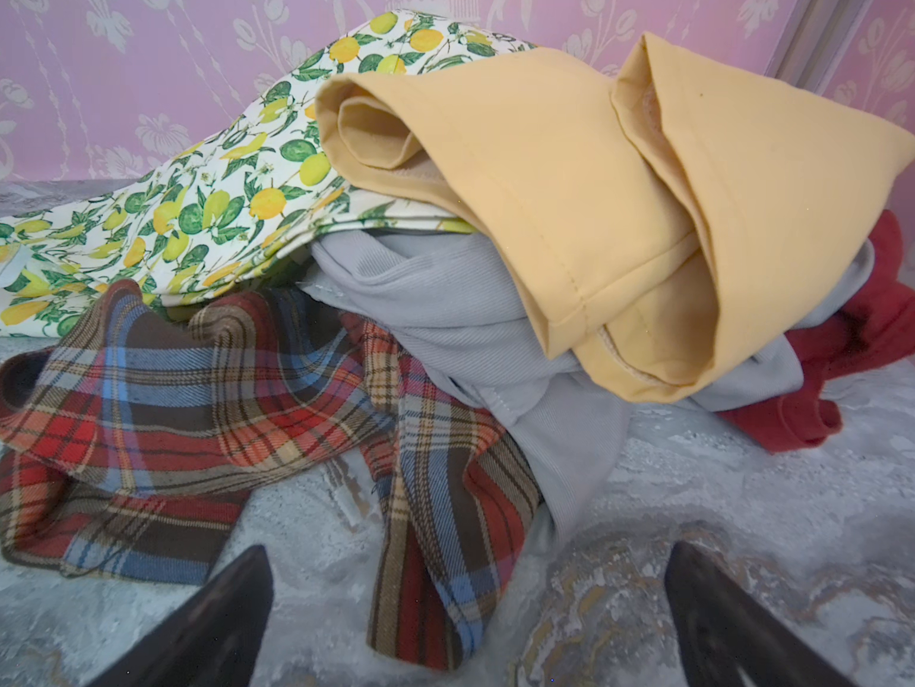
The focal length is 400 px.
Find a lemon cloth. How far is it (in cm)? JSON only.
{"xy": [169, 226], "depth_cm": 26.2}
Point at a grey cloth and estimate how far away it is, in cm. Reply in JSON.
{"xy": [448, 300], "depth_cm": 13.7}
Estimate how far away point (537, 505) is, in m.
0.165
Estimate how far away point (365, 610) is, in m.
0.155
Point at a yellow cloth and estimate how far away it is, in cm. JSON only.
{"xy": [602, 193], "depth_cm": 12.5}
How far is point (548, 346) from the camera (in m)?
0.123
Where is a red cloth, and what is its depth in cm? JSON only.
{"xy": [879, 312], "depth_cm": 17.8}
